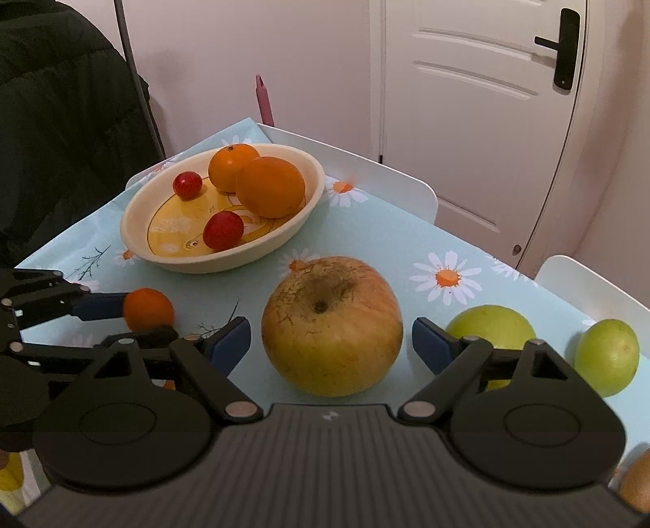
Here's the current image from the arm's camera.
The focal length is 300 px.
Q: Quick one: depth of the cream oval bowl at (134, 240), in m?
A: 0.227 meters
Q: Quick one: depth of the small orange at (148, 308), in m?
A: 0.164 meters
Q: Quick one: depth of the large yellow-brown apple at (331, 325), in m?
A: 0.116 meters
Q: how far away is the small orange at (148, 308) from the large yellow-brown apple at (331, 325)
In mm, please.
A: 124 millimeters
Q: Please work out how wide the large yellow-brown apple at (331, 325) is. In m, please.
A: 0.061 meters
